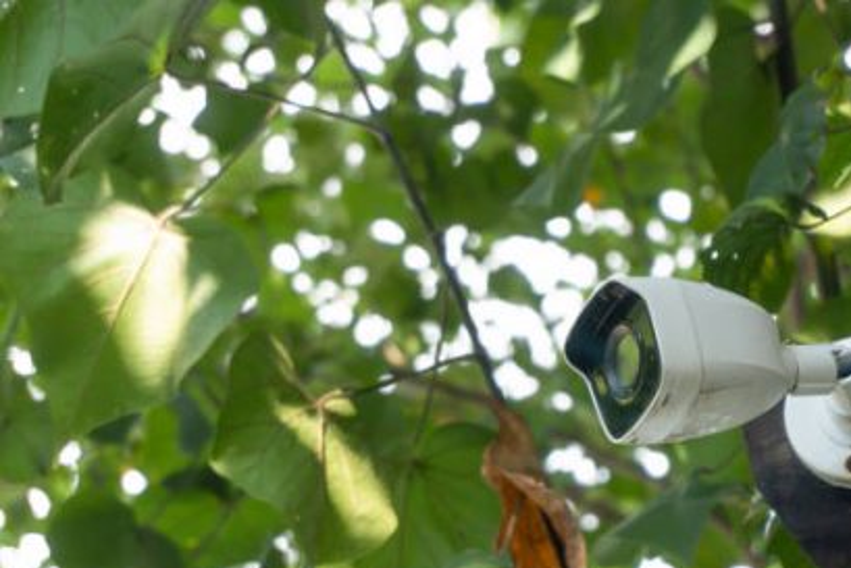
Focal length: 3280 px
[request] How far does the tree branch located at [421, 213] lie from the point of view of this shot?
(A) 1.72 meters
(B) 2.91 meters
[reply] (A)
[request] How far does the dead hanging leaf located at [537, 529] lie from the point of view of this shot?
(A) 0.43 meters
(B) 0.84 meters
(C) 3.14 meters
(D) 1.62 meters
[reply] (D)
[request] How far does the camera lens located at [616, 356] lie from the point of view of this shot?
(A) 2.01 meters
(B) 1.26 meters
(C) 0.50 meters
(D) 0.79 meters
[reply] (B)
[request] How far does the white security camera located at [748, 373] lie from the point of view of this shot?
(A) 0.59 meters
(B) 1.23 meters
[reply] (B)
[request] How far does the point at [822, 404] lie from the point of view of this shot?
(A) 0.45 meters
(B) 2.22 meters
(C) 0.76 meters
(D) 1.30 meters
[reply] (D)
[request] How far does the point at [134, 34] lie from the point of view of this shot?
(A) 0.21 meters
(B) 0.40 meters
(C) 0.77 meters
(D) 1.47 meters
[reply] (D)
